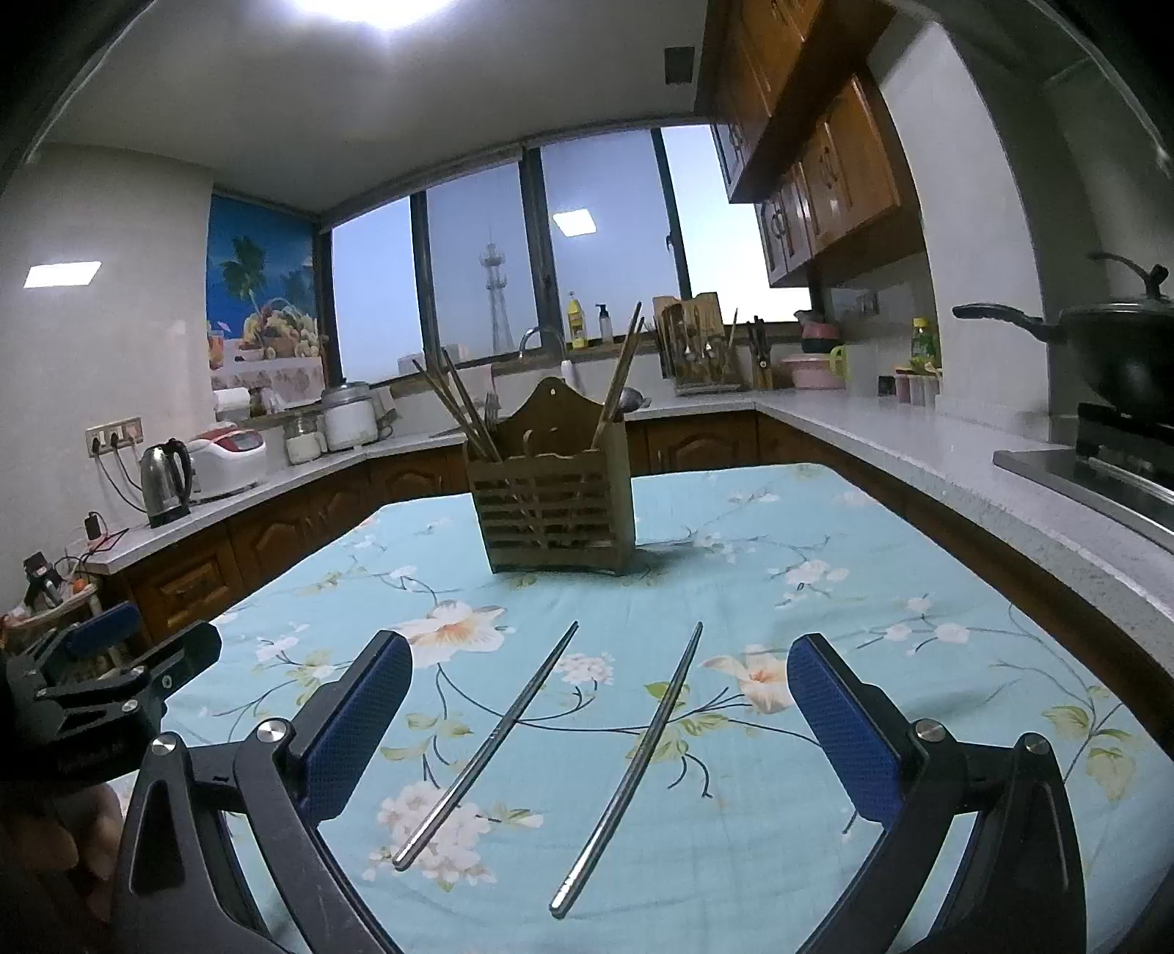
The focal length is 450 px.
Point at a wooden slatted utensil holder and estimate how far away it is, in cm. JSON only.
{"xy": [552, 505], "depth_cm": 41.8}
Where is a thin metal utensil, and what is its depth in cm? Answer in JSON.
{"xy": [609, 823], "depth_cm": 16.3}
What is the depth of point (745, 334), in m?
1.706
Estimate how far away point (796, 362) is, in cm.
159.3
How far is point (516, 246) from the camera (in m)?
2.005
